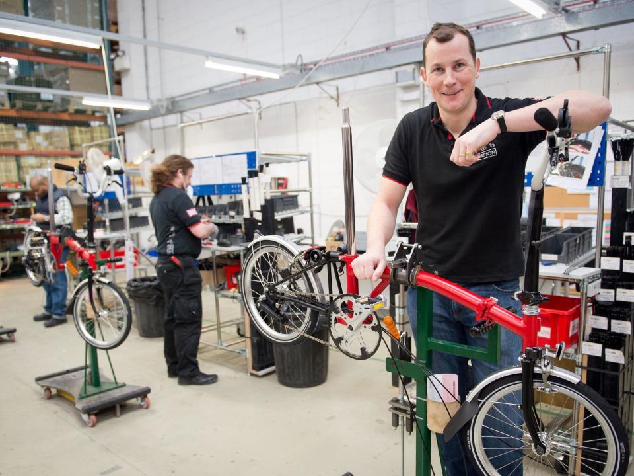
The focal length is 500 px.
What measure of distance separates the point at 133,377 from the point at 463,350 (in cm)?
319

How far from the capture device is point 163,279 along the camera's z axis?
3549 mm

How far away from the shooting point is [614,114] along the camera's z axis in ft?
14.9

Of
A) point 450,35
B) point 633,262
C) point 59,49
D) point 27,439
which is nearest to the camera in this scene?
point 450,35

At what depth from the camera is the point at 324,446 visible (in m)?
2.73

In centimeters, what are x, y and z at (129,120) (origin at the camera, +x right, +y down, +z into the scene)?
(-376, -235, 1000)

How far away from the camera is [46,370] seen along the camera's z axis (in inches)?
161

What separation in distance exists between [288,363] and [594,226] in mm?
3201

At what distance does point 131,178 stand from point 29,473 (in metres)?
6.60

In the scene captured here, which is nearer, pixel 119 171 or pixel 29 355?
pixel 119 171

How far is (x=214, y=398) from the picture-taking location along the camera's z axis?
3.42m

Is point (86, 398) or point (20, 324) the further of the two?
point (20, 324)

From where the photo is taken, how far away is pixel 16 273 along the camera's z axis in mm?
8625

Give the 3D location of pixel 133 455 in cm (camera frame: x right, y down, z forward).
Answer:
(-101, 119, 273)

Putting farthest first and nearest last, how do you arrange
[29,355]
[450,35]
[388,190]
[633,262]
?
[29,355] → [633,262] → [388,190] → [450,35]

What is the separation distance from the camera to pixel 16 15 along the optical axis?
14.0 ft

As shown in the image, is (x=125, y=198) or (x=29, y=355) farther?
(x=125, y=198)

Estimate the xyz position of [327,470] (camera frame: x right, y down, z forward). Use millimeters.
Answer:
(55, 1165, 2502)

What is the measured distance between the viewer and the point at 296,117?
742cm

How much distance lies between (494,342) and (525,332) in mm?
117

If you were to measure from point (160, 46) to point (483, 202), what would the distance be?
553cm

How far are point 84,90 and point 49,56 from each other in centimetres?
77

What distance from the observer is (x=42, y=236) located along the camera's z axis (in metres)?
4.41
